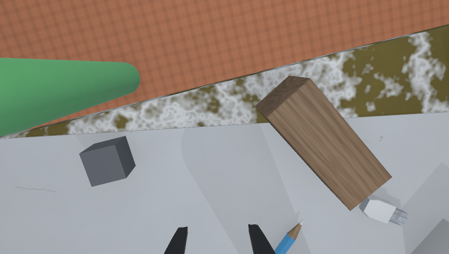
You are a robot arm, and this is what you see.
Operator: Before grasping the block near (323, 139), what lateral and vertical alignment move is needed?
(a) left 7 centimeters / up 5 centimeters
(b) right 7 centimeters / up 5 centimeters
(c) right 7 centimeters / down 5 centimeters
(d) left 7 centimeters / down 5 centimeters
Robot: b
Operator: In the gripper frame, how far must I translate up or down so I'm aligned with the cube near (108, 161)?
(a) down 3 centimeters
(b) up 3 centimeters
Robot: b
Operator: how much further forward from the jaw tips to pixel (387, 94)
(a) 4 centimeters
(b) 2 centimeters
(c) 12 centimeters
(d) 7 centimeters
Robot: d
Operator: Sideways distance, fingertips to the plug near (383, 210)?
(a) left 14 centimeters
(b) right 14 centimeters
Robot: b
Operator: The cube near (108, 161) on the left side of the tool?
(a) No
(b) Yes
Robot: b
